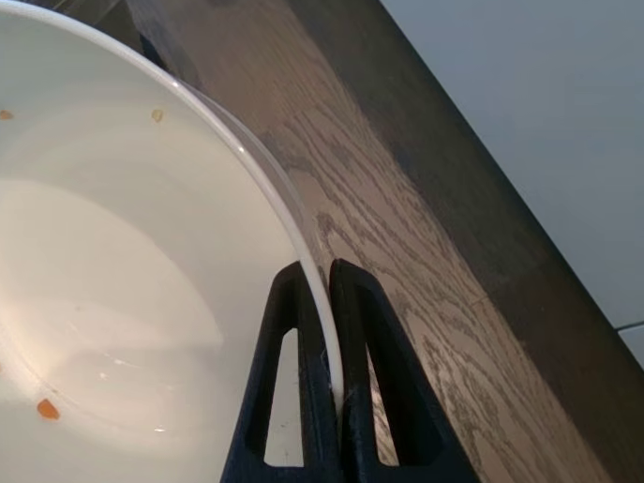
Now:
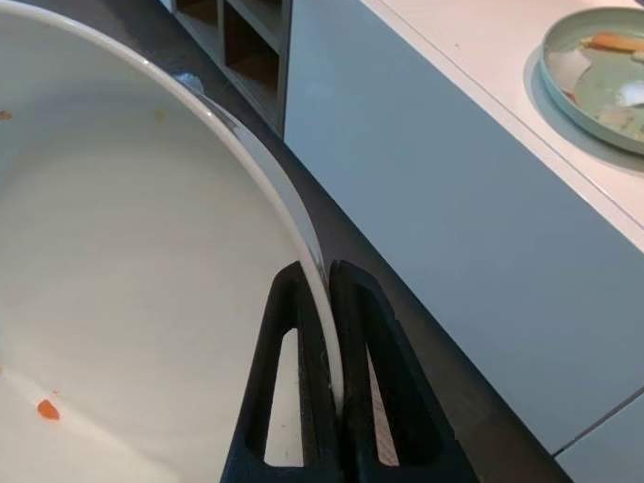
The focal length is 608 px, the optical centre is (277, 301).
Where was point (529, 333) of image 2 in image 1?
[614, 190]
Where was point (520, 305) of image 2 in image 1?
[610, 154]
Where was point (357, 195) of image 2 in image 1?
out of view
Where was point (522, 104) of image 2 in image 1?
out of view
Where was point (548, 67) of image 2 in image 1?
out of view
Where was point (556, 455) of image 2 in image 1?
[617, 324]
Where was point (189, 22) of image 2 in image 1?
out of view
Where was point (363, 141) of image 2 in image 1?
out of view
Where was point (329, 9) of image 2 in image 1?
out of view
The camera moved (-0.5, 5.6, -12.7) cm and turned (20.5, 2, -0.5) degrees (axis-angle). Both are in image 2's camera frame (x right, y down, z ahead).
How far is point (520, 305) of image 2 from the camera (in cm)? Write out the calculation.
Match in image 1: (610, 154)
Lens distortion: small
Corrected for the turn = (610, 154) rotated by (-20.5, -2, 0.5) degrees = (577, 378)
Disparity in y = 378 - 305 = 73 px
Pixels from centre = 378 - 301 = 77 px
Depth = (focal length * move down - pixels from centre * move ahead) / disparity = (608 * 5.6 - 77 * (-12.7)) / 73 = (3404.8 - (-977.9)) / 73 = 4382.7 / 73 = 60.0 cm
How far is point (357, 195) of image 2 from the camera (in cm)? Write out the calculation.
Match in image 1: out of view, so can't triangulate
Depth ≈ 80.1 cm
